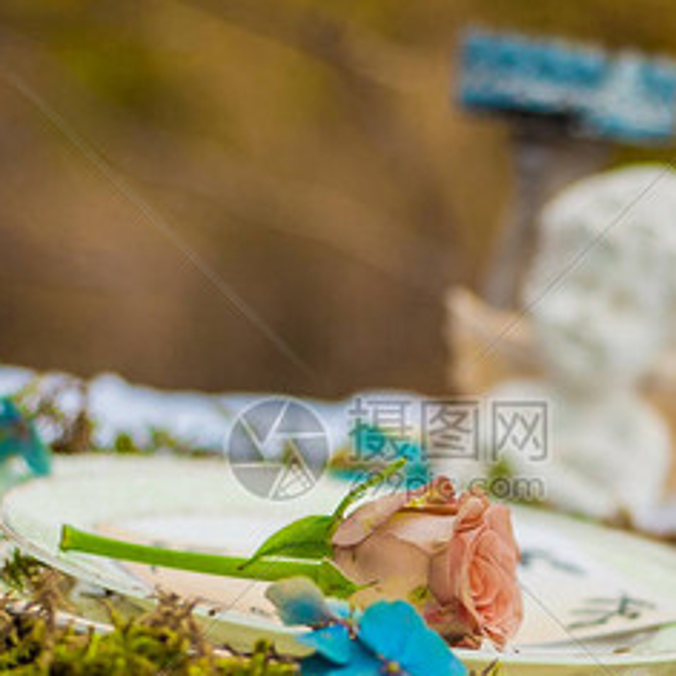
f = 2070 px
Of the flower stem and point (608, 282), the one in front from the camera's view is the flower stem.
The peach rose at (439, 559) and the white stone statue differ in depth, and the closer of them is the peach rose.
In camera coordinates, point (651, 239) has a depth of 839 mm.
